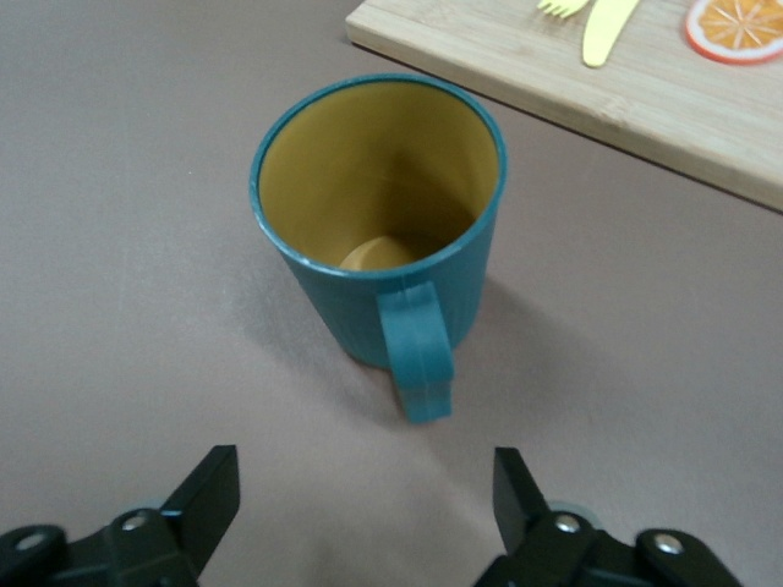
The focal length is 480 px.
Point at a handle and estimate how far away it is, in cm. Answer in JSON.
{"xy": [411, 318], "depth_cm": 13.6}
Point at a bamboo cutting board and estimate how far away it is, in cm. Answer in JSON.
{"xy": [689, 113], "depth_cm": 25.0}
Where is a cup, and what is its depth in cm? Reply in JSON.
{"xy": [379, 176], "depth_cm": 20.8}
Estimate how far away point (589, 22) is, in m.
0.286
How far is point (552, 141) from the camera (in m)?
0.272
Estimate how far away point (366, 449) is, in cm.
20.5
